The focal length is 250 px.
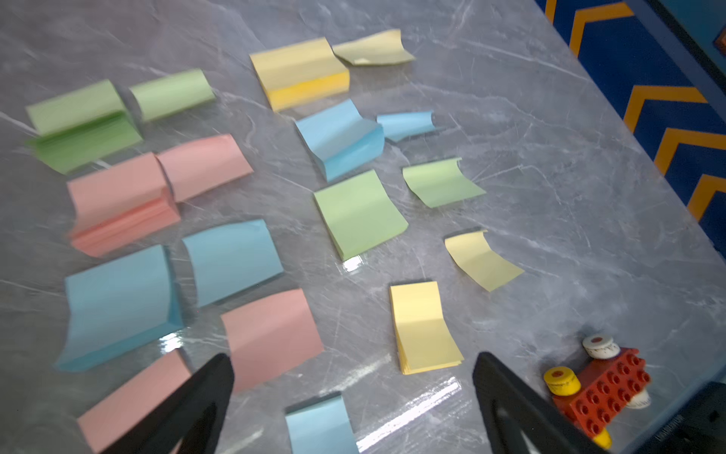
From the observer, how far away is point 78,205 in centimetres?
24.0

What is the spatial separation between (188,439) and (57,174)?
1.058 ft

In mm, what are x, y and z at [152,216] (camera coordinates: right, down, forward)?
(-188, -5, 236)

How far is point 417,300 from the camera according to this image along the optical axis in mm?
267

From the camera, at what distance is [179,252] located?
249 millimetres

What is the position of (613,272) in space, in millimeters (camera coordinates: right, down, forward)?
(326, 59, 320)

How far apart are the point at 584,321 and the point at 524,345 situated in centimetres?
8.6

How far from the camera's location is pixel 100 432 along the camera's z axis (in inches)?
7.90

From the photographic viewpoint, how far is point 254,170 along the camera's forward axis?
0.936 feet

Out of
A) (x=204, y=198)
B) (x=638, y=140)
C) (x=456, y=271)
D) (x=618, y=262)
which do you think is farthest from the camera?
(x=638, y=140)

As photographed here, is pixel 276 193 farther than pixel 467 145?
No

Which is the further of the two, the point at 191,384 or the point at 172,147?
the point at 172,147

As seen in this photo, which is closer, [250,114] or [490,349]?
[490,349]

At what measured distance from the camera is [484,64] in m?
0.390

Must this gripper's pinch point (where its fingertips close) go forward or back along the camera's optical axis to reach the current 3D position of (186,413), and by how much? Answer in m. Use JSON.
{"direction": "back", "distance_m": 0.028}

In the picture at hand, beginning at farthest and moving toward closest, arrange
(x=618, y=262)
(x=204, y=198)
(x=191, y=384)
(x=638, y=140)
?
(x=638, y=140) > (x=618, y=262) > (x=204, y=198) > (x=191, y=384)

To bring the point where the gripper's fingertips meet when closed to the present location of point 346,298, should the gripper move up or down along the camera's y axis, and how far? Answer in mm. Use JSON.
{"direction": "down", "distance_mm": 23}

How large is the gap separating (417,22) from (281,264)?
39.6cm

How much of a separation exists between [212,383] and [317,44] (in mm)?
373

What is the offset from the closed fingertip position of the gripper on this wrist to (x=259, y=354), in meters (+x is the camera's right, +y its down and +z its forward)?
(-0.087, 0.061, 0.136)

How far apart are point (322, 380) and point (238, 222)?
0.554ft

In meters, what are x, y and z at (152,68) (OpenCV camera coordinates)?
(-0.239, -0.171, 0.300)

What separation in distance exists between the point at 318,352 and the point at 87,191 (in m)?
0.266

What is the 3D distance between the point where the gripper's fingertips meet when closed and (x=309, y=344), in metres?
0.160

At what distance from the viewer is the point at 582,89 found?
0.408 m

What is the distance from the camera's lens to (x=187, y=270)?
0.801 feet

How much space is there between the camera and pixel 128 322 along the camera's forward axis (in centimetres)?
21.1
